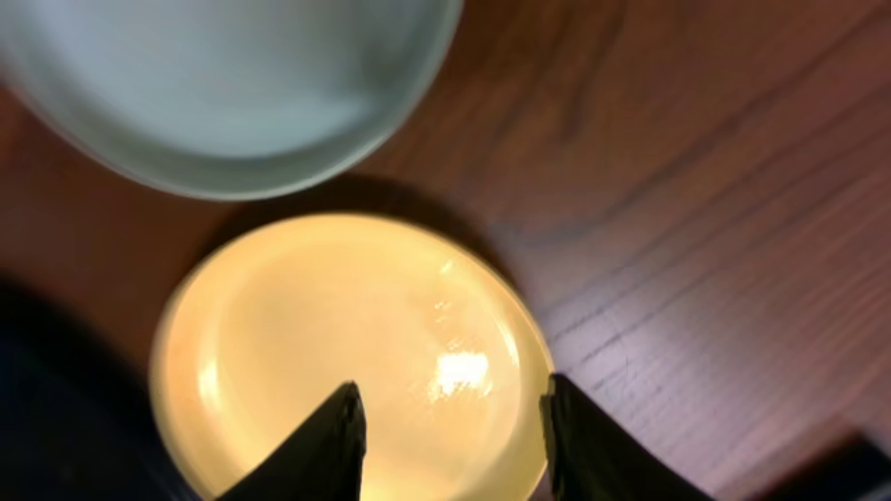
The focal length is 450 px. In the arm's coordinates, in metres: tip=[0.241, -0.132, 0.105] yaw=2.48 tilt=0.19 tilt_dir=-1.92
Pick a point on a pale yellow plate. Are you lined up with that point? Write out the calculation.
Pale yellow plate: at (341, 298)
Going straight down, the gripper lands at: (457, 268)
Error right in the picture ≈ -0.053 m
Error up in the picture ≈ -0.016 m
Picture right, in the arm's axes = (cos(yaw), sin(yaw)) = (cos(2.48), sin(2.48)) = (-0.789, 0.614)
Picture up, in the arm's axes = (-sin(yaw), cos(yaw)) = (-0.614, -0.789)
Move = error right × picture right + error up × picture up = -0.053 × (-0.789, 0.614) + (-0.016) × (-0.614, -0.789) = (0.052, -0.020) m
Target = tip + move = (0.241, -0.132) + (0.052, -0.020) = (0.293, -0.152) m
Distance to move = √(0.052² + (-0.020)²) = 0.056 m
Lined up (within 0.02 m)? 0.056 ≥ 0.02, so no
